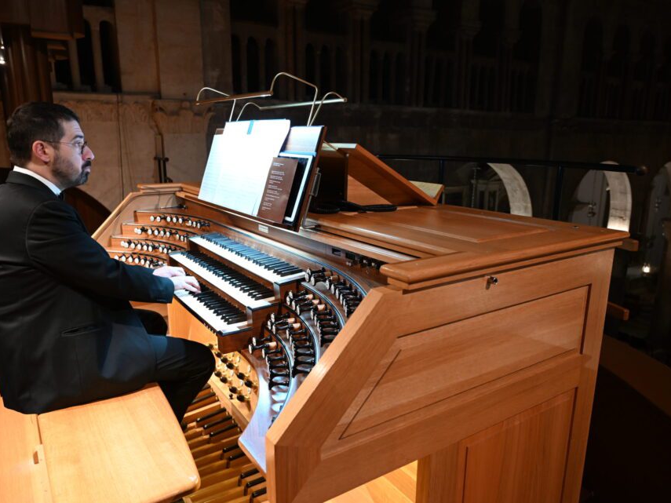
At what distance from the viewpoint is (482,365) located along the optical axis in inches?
62.5

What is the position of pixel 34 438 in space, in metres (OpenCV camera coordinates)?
(-1.43, 0.88, 2.33)

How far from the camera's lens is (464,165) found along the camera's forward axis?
33.5 ft

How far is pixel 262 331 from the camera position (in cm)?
199

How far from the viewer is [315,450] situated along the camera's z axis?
129 centimetres

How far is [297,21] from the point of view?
675 centimetres

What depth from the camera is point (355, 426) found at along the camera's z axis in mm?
1354

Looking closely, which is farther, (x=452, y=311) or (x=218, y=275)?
(x=218, y=275)

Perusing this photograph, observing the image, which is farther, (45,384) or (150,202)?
(150,202)

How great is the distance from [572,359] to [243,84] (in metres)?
5.57

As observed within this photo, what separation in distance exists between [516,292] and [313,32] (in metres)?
6.49

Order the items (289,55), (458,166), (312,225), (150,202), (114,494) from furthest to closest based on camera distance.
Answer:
(458,166) → (289,55) → (150,202) → (312,225) → (114,494)

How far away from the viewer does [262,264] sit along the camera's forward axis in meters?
2.25

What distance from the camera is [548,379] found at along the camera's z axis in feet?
5.87

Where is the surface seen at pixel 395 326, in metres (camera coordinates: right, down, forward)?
(0.16, 0.20, 1.32)

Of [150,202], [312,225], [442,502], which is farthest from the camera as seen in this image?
[150,202]

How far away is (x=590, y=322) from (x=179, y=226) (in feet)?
8.21

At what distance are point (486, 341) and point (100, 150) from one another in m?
5.07

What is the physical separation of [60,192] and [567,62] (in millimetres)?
10724

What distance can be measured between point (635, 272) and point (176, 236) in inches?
633

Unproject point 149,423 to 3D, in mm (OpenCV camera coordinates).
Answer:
(-628, 580, 1670)

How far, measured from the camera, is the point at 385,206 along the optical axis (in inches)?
94.9

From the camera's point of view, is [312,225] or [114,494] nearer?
[114,494]
